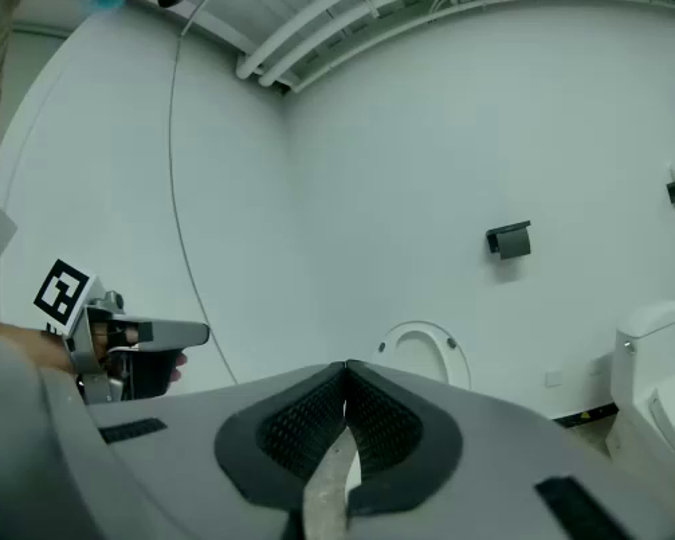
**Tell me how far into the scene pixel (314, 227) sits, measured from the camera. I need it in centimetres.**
129.4 centimetres

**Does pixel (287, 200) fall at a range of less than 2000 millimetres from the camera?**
yes

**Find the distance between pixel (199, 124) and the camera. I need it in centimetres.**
80.9 centimetres

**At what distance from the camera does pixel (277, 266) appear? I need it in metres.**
1.115 metres

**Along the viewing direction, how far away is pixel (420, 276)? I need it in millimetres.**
953 millimetres

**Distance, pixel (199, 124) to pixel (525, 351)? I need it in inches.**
77.7 inches

